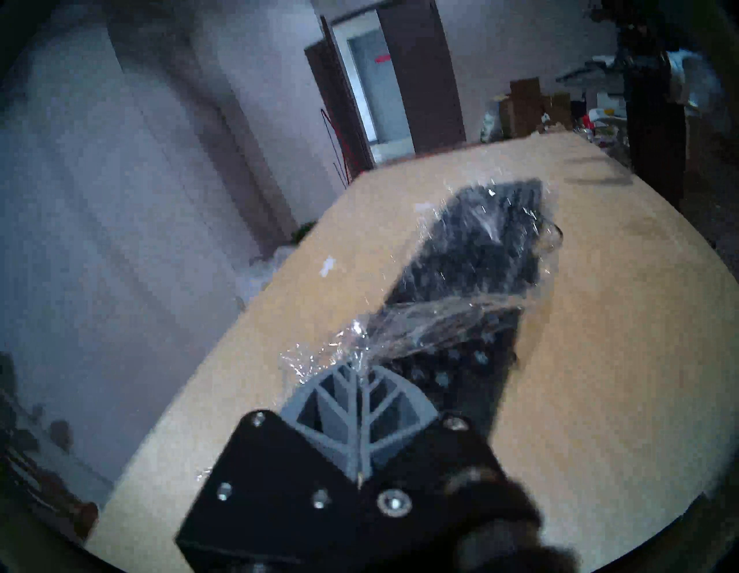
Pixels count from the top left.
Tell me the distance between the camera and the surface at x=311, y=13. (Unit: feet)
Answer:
10.8 ft.
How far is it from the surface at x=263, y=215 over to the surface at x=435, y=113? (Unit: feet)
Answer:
9.5 ft.
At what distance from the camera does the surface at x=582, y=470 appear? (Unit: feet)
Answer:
0.4 ft.
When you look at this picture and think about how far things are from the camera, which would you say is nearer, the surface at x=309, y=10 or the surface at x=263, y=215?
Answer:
The surface at x=263, y=215.
